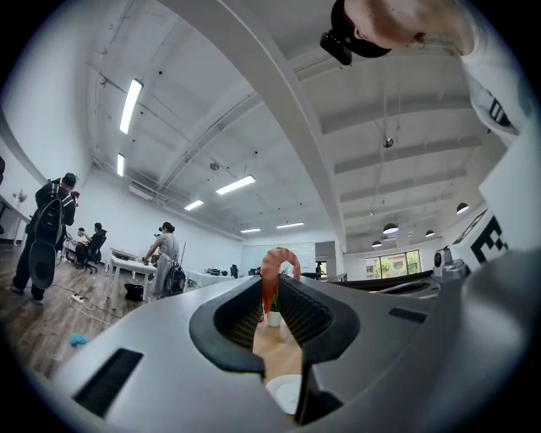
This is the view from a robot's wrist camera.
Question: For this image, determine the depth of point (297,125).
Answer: 0.93 metres.

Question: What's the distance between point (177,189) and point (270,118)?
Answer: 4.57 metres.

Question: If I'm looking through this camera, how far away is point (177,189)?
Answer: 4.52 metres.

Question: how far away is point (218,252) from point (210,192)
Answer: 3.06 metres.

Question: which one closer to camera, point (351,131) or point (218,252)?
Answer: Point (351,131).

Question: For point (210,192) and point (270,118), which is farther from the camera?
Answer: Point (210,192).

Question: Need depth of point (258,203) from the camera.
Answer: 5.36 metres.

